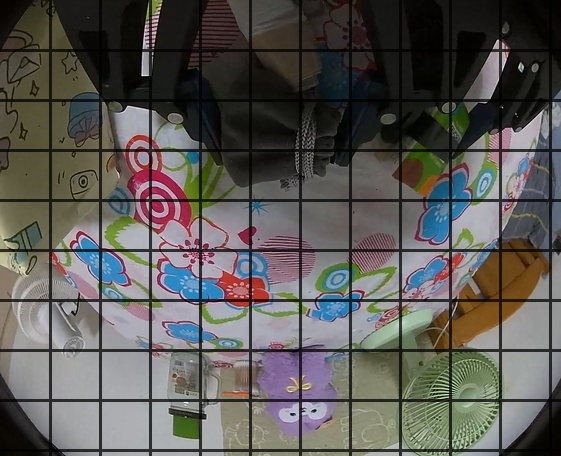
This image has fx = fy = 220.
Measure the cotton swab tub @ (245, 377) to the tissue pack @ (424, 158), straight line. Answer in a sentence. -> The actual distance between the cotton swab tub @ (245, 377) and the tissue pack @ (424, 158) is close to 45.3 cm.
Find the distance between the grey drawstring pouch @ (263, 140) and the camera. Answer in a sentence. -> Relative to the camera, the grey drawstring pouch @ (263, 140) sits at a depth of 8.5 cm.
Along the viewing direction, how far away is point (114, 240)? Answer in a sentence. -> The distance from the camera to point (114, 240) is 15.2 cm.
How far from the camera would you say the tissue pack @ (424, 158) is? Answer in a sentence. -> The estimated depth of the tissue pack @ (424, 158) from the camera is 10.5 cm.
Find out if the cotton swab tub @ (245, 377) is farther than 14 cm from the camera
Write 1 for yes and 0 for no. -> 1
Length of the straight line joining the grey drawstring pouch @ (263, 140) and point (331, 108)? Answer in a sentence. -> The distance separating the grey drawstring pouch @ (263, 140) and point (331, 108) is roughly 3.4 cm.
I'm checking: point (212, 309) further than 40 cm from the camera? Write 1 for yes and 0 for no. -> 0
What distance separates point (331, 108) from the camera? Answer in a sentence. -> Seen from the camera, point (331, 108) lies at a depth of 8.5 cm.
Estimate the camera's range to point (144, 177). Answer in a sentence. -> The distance from the camera to point (144, 177) comes out to 12.3 cm.
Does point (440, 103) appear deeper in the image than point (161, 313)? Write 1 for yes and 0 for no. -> 0
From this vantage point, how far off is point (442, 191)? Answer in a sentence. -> The distance from the camera to point (442, 191) comes out to 15.8 cm.
